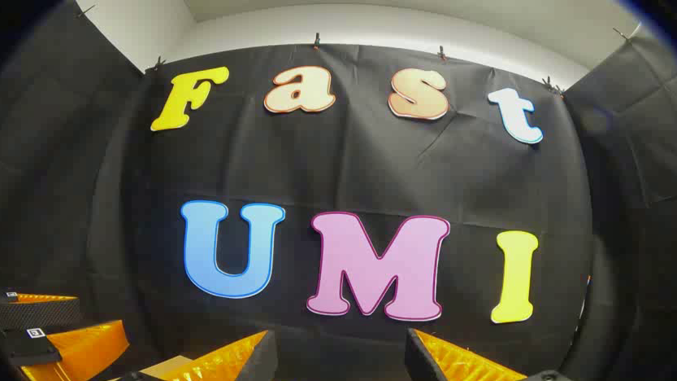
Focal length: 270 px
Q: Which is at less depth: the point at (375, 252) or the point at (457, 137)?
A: The point at (375, 252)
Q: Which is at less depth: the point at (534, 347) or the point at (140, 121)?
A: The point at (534, 347)
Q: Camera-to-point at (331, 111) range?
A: Roughly 32.6 inches
